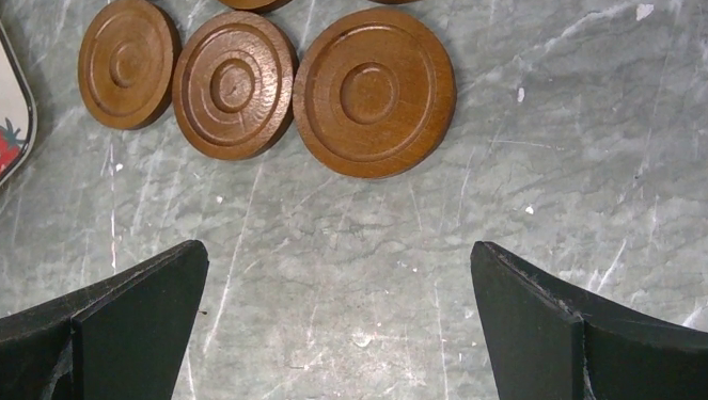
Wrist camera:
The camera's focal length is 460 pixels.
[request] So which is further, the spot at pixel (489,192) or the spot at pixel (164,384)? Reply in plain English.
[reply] My answer is the spot at pixel (489,192).
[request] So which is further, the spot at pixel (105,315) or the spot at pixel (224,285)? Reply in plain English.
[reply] My answer is the spot at pixel (224,285).
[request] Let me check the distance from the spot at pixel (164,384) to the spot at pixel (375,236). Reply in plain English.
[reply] It's about 7.9 in.
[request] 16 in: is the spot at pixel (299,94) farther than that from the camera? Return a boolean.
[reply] False
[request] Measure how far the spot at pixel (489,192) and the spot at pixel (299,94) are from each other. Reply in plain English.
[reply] ~5.6 in
